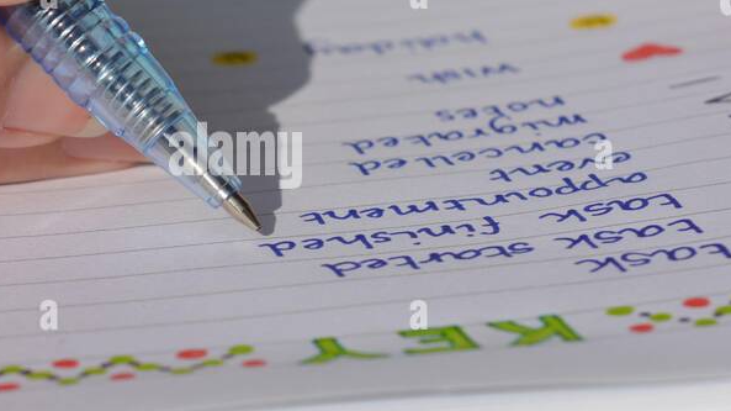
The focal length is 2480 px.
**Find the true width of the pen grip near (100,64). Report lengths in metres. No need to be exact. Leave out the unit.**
0.01

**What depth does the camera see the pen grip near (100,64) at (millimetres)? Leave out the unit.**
269

